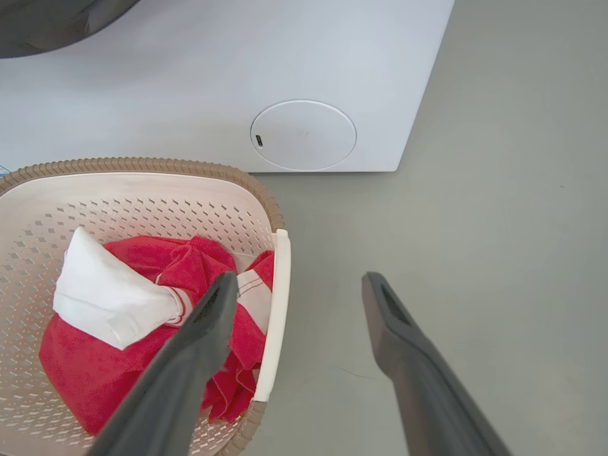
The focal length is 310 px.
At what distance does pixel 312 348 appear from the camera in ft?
1.092

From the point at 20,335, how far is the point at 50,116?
214mm

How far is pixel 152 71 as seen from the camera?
0.233 meters

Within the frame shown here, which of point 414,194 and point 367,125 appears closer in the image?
point 367,125

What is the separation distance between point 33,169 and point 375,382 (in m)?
0.376

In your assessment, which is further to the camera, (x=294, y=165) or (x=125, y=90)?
(x=294, y=165)

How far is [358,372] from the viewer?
1.061ft

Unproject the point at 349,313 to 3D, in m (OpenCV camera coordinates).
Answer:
(0.050, 0.095, 0.344)

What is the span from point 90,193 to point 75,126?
82 millimetres

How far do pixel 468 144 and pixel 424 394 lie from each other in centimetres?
42.1

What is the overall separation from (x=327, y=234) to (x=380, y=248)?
6.4 cm

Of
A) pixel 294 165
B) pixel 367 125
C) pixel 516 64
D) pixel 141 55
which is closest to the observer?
pixel 141 55

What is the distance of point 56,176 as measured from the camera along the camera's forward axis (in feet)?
0.854

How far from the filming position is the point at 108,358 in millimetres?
241

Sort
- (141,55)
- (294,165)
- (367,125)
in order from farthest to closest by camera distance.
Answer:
(294,165) → (367,125) → (141,55)

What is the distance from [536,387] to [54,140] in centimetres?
56.5

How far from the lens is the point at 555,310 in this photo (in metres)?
0.331

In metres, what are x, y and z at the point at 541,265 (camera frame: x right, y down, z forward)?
(0.264, 0.042, 0.348)

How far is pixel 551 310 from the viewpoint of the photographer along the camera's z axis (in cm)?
33.1

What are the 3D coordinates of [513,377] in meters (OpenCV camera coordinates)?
(0.209, 0.150, 0.312)

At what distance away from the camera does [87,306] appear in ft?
0.835

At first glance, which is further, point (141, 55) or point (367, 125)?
point (367, 125)

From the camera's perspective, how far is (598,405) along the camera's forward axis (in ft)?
0.973
